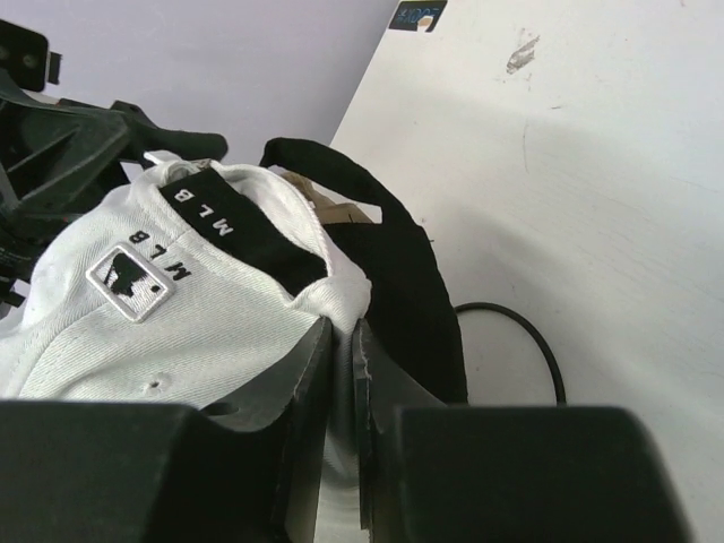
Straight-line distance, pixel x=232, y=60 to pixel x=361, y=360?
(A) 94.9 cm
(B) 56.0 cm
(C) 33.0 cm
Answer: B
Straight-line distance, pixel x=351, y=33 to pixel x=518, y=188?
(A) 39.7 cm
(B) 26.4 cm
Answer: A
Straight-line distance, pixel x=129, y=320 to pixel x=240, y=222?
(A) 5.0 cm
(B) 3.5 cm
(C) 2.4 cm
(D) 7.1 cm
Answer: A
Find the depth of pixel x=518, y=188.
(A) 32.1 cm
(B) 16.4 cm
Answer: A
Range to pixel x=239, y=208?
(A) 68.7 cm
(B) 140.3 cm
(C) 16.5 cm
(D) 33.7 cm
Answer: C
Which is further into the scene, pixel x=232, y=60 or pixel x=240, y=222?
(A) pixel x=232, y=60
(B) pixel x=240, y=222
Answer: A
